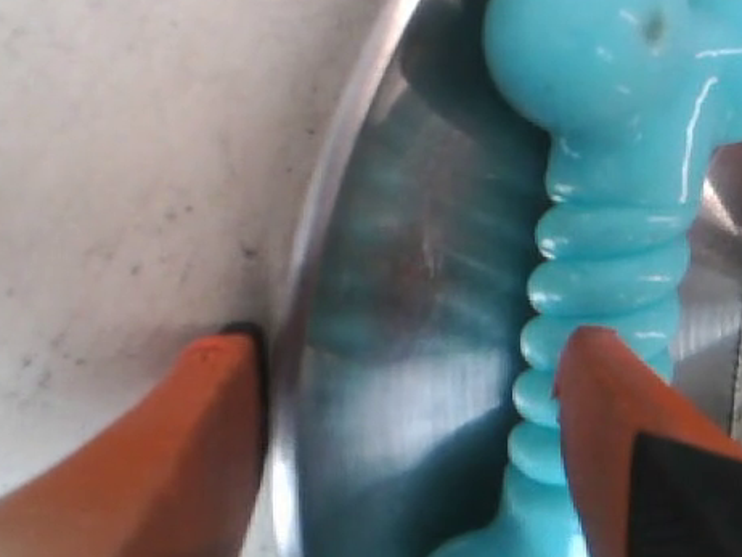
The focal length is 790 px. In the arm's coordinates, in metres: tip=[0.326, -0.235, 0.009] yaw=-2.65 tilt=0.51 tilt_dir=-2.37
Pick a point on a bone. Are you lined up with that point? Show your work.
Bone: pixel (606, 191)
Going straight down, the gripper lands at: (403, 367)
Error right in the picture ≈ 0.026 m
Error up in the picture ≈ 0.029 m
Picture right, in the arm's axes = (cos(yaw), sin(yaw)) = (cos(-2.65), sin(-2.65)) = (-0.882, -0.472)
Picture up, in the arm's axes = (-sin(yaw), cos(yaw)) = (0.472, -0.882)
Move = error right * picture right + error up * picture up = 0.026 * (-0.882, -0.472) + 0.029 * (0.472, -0.882) = (-0.009, -0.038) m
New position = tip + move = (0.326, -0.235) + (-0.009, -0.038) = (0.317, -0.273) m
Length of the move = sqrt((-0.009)^2 + (-0.038)^2) = 0.039 m
Lined up (within 0.02 m)? 0.039 >= 0.02, so no
